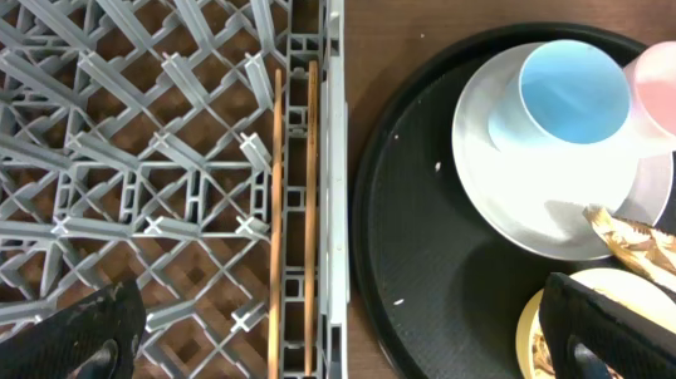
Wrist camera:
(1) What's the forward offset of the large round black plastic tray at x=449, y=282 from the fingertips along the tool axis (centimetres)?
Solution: 17.5 cm.
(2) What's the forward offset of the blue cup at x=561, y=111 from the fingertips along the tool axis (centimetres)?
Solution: 22.0 cm.
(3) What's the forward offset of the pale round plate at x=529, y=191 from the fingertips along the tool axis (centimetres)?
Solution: 22.5 cm.
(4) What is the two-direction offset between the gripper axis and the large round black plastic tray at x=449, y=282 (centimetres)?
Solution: Right 8.3 cm, then down 16.3 cm.
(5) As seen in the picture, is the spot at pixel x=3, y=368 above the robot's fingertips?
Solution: No.
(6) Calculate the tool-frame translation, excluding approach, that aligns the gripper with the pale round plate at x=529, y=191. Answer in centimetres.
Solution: Right 15.6 cm, then down 10.8 cm.
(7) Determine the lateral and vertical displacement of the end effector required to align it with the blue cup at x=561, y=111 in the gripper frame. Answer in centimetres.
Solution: Right 16.3 cm, then down 3.4 cm.
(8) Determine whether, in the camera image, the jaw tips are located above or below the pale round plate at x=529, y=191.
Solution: Below.
